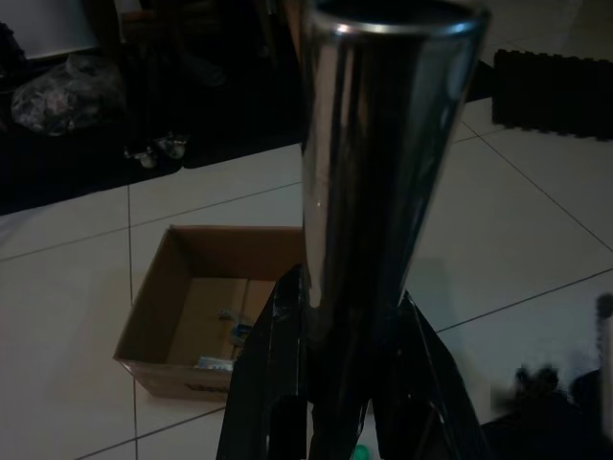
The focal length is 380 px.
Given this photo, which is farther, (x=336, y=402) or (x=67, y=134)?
(x=67, y=134)

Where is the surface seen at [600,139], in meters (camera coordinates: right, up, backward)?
(0.793, 0.254, -1.011)

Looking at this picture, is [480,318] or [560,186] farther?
[560,186]

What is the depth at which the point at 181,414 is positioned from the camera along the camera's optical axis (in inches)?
24.74

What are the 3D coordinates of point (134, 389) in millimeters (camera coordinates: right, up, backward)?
(-301, -273, -658)

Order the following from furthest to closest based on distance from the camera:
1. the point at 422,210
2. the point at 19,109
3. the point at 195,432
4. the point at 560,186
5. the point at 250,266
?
1. the point at 19,109
2. the point at 560,186
3. the point at 250,266
4. the point at 195,432
5. the point at 422,210

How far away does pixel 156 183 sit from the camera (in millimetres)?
1012

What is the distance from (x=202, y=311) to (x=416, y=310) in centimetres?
71.4

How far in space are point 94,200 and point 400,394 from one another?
1.08 meters

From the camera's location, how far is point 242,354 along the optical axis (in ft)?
0.22

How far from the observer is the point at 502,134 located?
1056 mm

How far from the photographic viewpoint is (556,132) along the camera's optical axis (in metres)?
1.04

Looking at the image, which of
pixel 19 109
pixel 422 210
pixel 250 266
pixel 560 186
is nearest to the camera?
pixel 422 210

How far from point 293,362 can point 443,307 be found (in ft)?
2.38

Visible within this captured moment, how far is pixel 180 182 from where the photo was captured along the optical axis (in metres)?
1.01

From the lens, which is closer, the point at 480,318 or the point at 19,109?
the point at 480,318

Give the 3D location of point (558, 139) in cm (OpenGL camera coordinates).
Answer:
(69.0, 25.8, -102.5)

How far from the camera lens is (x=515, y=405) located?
0.60m

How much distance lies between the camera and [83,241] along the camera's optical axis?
34.93 inches

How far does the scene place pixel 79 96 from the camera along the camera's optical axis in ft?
3.71

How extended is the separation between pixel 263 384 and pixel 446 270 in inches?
30.77

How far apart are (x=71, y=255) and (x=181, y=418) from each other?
0.48 metres
